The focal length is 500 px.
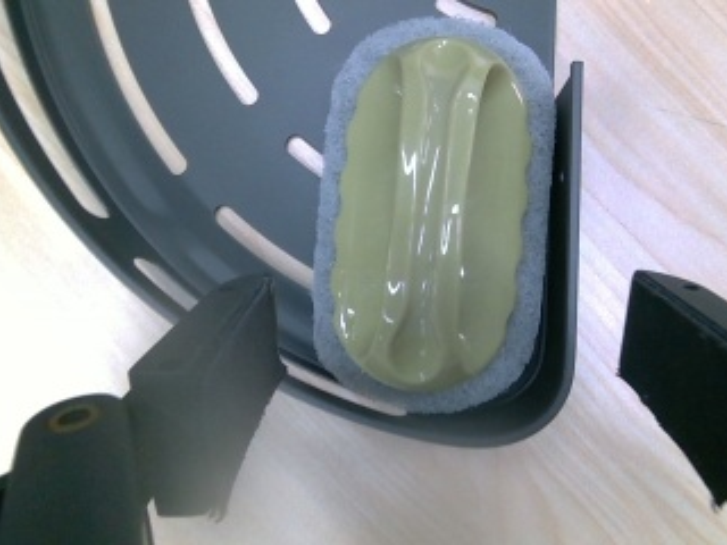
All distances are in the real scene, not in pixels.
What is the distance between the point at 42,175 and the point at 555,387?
7.24 inches

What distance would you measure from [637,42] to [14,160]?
0.259 m

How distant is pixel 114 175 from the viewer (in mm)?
211

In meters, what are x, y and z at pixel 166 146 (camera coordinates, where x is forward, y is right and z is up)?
(0.209, -0.080, 0.052)

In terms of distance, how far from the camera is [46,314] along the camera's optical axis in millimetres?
220

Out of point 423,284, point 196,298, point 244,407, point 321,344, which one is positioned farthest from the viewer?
point 196,298

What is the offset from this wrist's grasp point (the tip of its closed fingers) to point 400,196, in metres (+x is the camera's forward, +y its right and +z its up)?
(0.039, -0.007, 0.030)

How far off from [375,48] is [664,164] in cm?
11.8

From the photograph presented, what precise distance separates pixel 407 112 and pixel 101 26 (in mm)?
146

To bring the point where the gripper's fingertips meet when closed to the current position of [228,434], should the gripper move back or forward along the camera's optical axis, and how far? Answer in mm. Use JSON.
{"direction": "back", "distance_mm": 35}

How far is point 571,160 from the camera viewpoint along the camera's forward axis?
147 millimetres

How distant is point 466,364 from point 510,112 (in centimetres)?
8.1

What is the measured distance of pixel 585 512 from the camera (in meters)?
0.189

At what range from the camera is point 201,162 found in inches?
8.18

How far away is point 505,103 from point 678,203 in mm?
86

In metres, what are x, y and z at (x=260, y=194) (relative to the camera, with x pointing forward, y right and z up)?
(0.204, -0.041, 0.032)

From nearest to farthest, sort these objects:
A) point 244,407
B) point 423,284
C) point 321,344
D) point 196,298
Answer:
point 244,407, point 423,284, point 321,344, point 196,298

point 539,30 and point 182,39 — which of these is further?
point 182,39

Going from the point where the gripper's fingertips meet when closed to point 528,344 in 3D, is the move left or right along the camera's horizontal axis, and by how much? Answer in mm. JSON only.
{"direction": "right", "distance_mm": 38}

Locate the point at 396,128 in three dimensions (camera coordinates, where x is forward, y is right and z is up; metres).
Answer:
(0.155, 0.011, 0.045)

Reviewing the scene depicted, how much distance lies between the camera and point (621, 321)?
0.185m

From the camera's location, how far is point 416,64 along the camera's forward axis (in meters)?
0.150

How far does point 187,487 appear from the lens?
0.071 metres

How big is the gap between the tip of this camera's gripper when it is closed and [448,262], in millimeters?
40

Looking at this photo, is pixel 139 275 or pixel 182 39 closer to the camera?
pixel 139 275

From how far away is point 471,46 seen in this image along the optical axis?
0.494 ft

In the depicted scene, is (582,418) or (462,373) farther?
(582,418)
